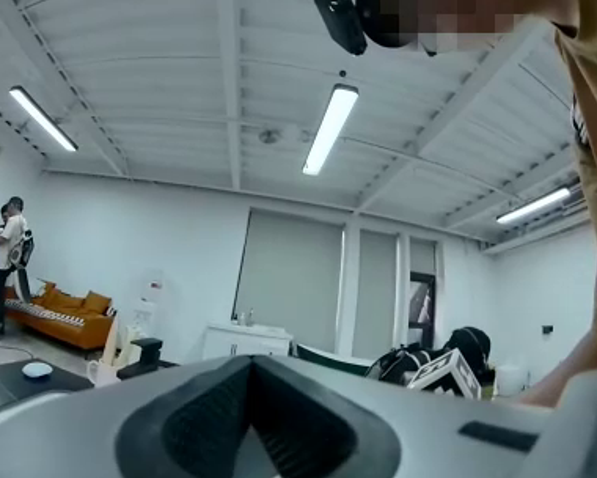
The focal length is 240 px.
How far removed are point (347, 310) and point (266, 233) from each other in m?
1.670

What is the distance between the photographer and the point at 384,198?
3600mm

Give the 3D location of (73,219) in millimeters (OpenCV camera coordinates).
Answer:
(-3489, -328, 2634)

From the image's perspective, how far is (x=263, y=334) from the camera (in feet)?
8.246

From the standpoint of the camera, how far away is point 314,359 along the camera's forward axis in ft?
7.997

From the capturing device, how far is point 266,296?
3270 mm

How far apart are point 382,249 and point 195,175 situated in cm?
317.8

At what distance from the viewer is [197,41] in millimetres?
1357

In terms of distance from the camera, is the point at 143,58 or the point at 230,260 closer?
the point at 143,58

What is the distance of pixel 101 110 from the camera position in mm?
1867

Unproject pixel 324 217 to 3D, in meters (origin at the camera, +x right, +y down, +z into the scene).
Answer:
(0.410, -0.333, 3.740)

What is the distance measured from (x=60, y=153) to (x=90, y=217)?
1.357 m

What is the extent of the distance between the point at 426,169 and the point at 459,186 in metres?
0.713

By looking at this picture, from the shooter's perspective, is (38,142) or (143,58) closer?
(143,58)

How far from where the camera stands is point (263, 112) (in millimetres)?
2124

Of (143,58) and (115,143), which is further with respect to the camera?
(115,143)

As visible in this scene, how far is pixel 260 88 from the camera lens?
1.843 m

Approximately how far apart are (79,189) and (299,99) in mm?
3695

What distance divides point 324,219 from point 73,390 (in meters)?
3.586

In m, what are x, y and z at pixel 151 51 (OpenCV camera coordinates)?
(-1.104, -1.558, 1.357)

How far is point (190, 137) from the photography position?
2.463 m
